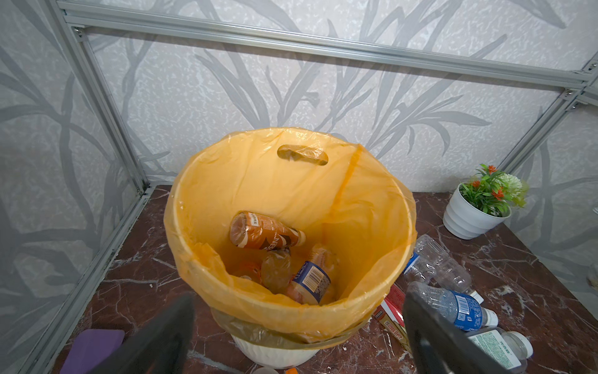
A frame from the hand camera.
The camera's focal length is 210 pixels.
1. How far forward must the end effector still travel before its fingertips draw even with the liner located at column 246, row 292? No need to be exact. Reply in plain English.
The forward offset of the liner located at column 246, row 292 from the gripper's fingertips along the approach axis is 0.04m.
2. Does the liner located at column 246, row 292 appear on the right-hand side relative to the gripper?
no
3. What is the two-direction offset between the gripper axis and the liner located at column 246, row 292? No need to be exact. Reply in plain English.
To line the gripper up with the liner located at column 246, row 292 in its own frame, it should move 0.04m to the left and 0.05m down.
